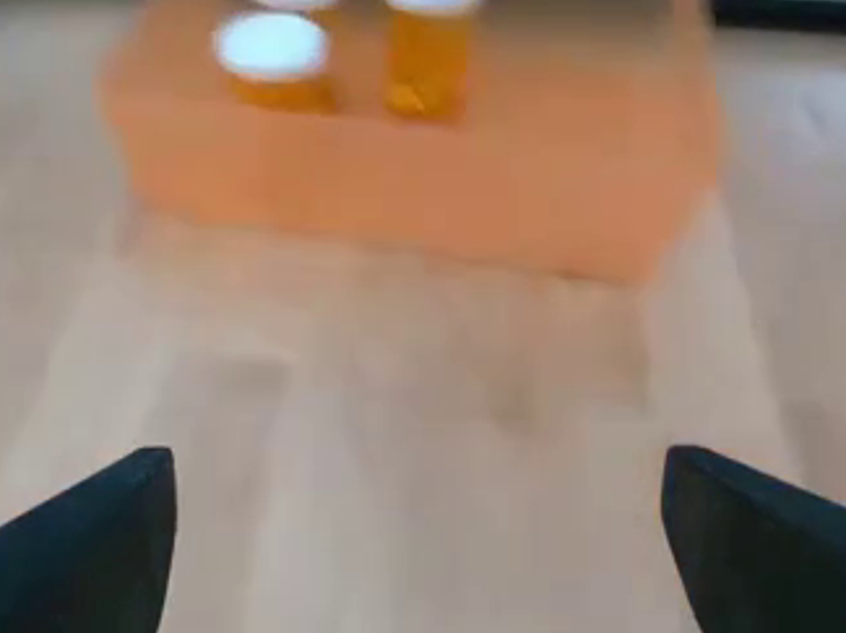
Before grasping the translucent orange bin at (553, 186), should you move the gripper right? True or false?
true

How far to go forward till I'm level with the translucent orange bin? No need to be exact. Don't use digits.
two hundred twenty-seven millimetres

